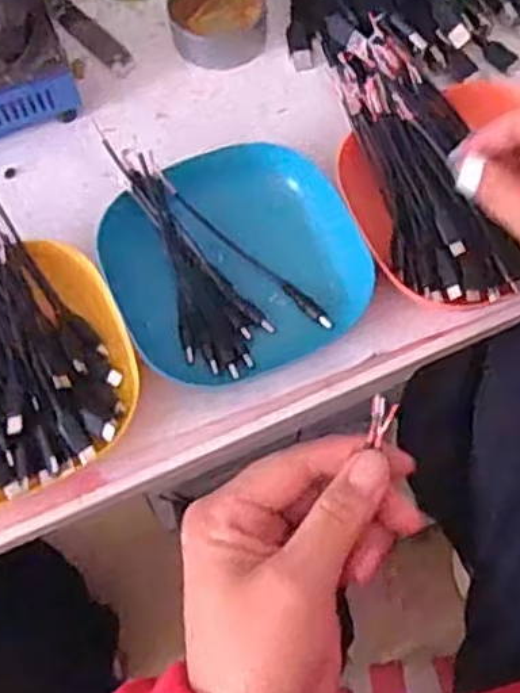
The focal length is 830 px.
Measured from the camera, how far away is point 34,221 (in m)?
0.512

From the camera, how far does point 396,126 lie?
0.473 metres

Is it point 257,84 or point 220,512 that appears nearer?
point 220,512

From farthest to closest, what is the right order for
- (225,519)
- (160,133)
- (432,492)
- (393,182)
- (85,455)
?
1. (432,492)
2. (160,133)
3. (393,182)
4. (85,455)
5. (225,519)

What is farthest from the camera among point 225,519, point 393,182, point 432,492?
point 432,492

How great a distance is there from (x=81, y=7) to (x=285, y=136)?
0.177 meters

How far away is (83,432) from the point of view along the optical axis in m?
0.424

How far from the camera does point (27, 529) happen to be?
436 millimetres

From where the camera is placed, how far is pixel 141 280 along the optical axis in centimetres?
46.0

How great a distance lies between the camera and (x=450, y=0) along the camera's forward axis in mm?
532

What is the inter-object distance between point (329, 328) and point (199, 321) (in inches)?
2.84

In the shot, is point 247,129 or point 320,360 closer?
point 320,360

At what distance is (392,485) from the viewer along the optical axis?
318 mm

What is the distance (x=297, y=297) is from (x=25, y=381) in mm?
153

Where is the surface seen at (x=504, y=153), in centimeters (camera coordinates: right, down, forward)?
(11.9, -9.4, 39.8)

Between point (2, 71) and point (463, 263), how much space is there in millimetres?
294

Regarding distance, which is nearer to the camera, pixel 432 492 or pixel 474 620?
pixel 474 620

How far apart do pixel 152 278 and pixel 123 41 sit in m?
0.195

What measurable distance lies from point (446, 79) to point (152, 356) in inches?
10.11

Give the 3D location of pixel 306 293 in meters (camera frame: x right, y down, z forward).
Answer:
(0.026, -0.030, 0.467)

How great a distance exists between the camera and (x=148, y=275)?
462 millimetres

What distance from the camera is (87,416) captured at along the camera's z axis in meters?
0.428

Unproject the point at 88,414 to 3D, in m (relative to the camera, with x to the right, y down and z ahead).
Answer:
(-0.087, 0.035, 0.429)
